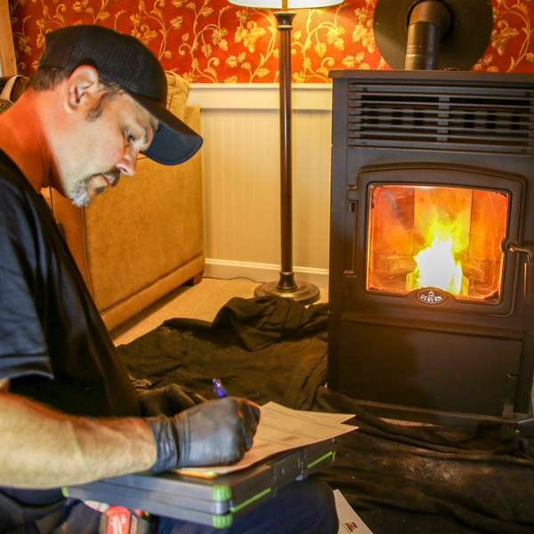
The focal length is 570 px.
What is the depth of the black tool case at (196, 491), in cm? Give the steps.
Edges: (67, 494), (334, 446)
True size: about 32.7 cm
Apparent size = sqrt((334 - 67)^2 + (494 - 446)^2) = 271 px
Depth = focal length * true size / apparent size = 570 * 32.7 / 271 = 68.8 cm
